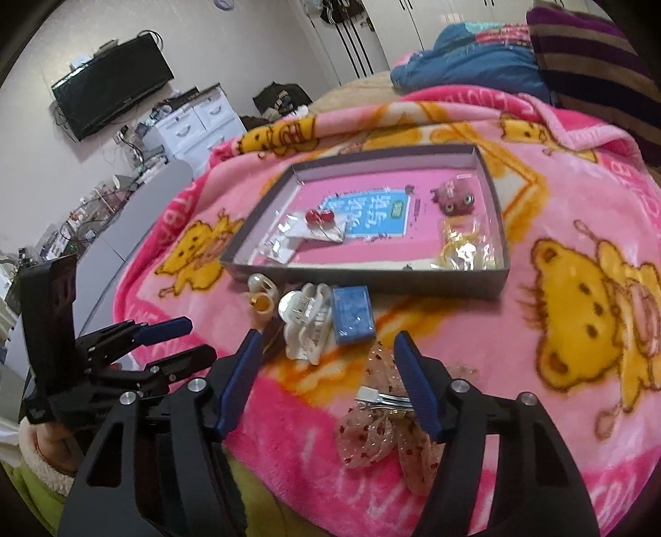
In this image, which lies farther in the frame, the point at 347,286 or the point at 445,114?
the point at 445,114

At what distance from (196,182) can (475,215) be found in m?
0.535

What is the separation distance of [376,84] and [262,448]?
1341 mm

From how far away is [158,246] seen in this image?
1.527ft

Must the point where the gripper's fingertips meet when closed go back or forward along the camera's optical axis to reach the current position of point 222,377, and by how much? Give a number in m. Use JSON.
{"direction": "back", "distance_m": 0.048}

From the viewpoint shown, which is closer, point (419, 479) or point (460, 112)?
point (419, 479)

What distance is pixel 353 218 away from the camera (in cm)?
30.5

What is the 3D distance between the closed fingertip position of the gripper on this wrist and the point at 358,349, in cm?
7.8

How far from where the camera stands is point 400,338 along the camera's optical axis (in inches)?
4.37

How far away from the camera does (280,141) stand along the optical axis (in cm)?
51.0

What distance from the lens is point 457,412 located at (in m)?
0.064

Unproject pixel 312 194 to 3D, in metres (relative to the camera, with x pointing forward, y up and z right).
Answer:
(0.382, 0.122, -0.025)

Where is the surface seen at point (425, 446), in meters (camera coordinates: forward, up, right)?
(0.112, -0.099, 0.055)

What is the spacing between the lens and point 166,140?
1019 millimetres

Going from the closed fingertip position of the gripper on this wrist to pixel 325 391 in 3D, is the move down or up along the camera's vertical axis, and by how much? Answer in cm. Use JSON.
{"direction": "down", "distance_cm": 5.7}

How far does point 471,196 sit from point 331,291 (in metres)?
0.180

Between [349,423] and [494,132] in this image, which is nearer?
[349,423]

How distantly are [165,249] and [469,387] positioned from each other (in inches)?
23.04

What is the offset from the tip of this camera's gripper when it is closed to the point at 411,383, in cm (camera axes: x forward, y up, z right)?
(-3.9, -0.8, 3.2)

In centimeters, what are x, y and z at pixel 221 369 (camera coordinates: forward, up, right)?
(8.6, -3.7, -4.1)

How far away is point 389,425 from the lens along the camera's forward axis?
0.128 m

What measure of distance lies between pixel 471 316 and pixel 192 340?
29.8 centimetres

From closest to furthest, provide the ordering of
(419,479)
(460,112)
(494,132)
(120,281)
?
(419,479) → (494,132) → (460,112) → (120,281)

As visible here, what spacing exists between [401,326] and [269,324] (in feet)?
0.367

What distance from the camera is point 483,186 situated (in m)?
0.252

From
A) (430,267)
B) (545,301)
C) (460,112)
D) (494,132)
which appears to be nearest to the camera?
(545,301)

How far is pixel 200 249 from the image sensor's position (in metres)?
0.407
